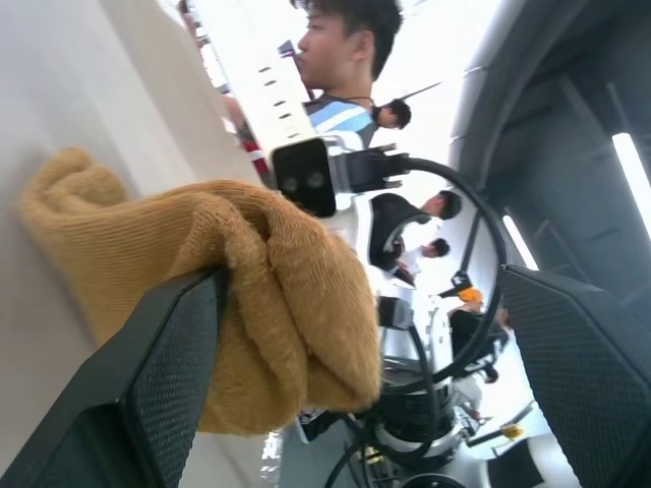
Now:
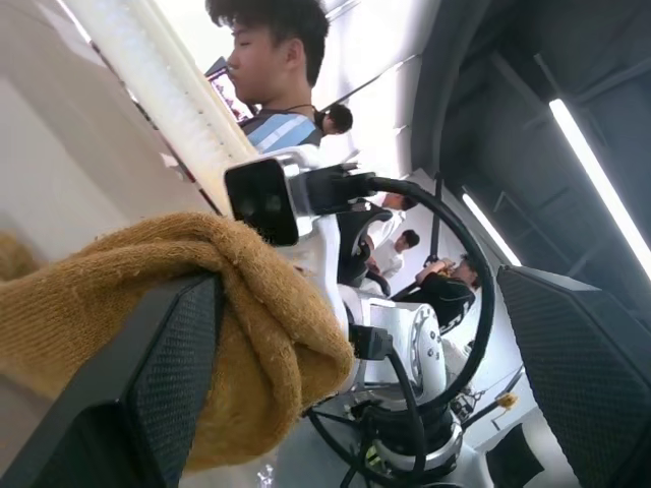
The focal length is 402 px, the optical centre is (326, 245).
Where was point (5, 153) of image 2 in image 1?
[103, 88]
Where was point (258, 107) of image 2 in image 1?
[318, 92]
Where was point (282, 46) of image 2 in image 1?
[353, 35]
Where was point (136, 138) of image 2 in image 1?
[203, 102]
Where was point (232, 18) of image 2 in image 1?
[309, 2]
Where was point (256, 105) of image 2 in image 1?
[316, 91]
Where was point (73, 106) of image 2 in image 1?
[156, 61]
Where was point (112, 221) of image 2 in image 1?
[177, 167]
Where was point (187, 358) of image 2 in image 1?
on the gripper
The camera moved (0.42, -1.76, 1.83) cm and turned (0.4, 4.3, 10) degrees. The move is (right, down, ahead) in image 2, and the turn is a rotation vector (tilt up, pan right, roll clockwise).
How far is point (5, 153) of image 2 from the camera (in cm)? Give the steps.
Match in image 1: (103, 88)
Lens distortion: too large to triangulate
Estimated depth: about 21.3 cm
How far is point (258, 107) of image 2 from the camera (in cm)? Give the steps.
Match in image 1: (318, 92)
Lens distortion: small
Corrected for the turn = (318, 92) rotated by (-0.4, -4.3, -10) degrees = (262, 101)
Disparity in y = 101 - 107 = -6 px, too small to triangulate
Estimated depth: about 91.3 cm
